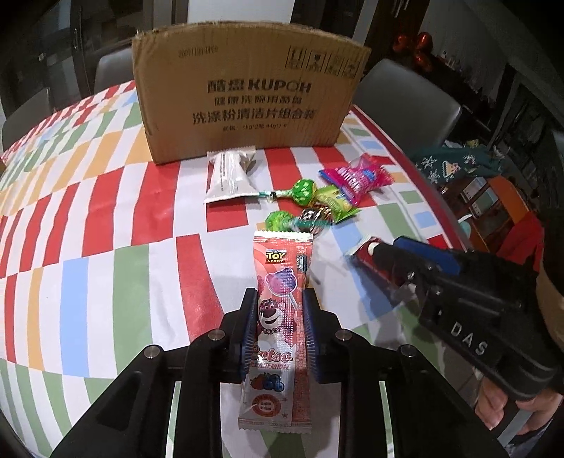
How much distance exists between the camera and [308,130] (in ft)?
0.773

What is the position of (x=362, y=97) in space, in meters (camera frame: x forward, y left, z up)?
(0.635, -0.309, 0.529)

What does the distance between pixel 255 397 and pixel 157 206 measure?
181 mm

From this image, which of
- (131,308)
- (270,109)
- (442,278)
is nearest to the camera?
(442,278)

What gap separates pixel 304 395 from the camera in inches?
3.38

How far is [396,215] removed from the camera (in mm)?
228

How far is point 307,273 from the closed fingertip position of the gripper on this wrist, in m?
0.023

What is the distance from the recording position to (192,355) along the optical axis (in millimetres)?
67

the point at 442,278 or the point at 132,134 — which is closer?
the point at 442,278

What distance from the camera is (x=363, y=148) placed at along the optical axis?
0.290m

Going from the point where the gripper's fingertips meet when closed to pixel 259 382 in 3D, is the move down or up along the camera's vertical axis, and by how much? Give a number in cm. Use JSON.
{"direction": "down", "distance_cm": 3.5}

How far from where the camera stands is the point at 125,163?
0.208 meters

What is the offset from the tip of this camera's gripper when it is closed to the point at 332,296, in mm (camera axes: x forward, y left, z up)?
(37, -43, -11)

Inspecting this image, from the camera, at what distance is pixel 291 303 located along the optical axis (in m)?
0.115

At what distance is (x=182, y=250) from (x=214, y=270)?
0.033 meters

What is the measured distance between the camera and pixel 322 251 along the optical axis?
0.615 feet

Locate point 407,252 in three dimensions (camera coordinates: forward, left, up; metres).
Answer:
(0.122, -0.082, -0.008)

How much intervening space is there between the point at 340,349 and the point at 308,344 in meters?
0.019

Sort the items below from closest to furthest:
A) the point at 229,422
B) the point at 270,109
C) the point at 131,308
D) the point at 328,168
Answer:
1. the point at 229,422
2. the point at 131,308
3. the point at 270,109
4. the point at 328,168

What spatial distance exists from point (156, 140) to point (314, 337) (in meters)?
0.224

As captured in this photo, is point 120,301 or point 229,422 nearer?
point 229,422

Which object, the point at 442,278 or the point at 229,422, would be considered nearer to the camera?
the point at 442,278

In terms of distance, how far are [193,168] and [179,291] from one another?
13.6cm

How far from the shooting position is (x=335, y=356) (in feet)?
0.237

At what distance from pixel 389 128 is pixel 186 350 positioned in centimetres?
79.6

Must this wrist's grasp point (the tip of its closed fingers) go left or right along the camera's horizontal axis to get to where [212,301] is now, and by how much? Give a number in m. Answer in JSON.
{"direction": "left", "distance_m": 0.049}

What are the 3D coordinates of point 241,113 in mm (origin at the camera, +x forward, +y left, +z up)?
(191, 38, 128)
